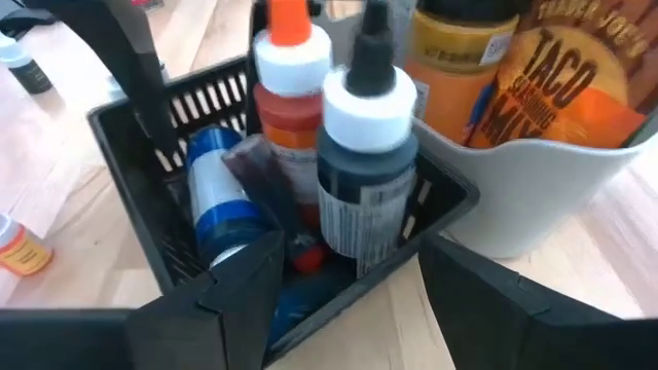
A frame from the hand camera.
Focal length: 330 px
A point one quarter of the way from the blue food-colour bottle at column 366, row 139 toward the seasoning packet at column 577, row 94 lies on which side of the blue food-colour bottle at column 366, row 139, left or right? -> Right.
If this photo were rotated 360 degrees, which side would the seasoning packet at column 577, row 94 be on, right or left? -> Right.
